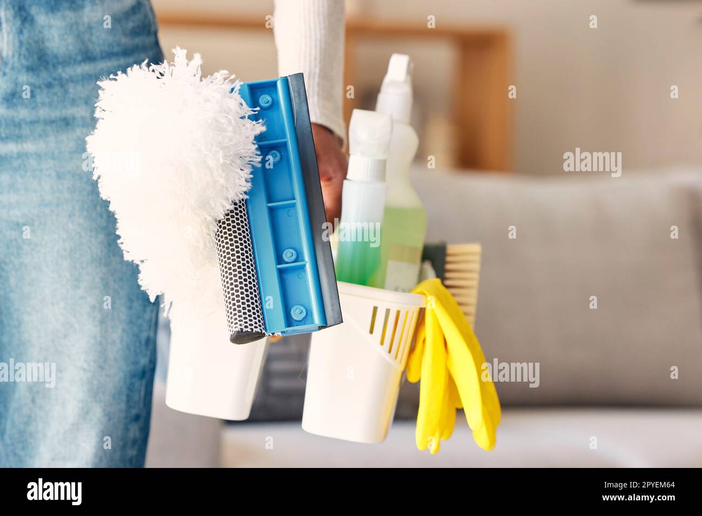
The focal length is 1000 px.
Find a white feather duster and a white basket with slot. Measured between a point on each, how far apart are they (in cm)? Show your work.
White feather duster: at (173, 174), depth ≈ 73.4 cm
White basket with slot: at (360, 365), depth ≈ 82.7 cm
Offset across the image ≈ 20.5 cm
Depth offset = 82.7 - 73.4 = 9.3 cm
Total distance = √(offset across the image² + depth offset²) = √(20.5² + 9.3²) = 22.5 cm
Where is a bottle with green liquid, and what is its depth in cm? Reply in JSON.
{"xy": [399, 184], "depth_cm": 89.2}
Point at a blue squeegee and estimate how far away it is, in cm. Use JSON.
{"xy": [279, 228], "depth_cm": 77.9}
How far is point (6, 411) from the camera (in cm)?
96.6
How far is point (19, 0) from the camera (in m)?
0.89
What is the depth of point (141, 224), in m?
0.76
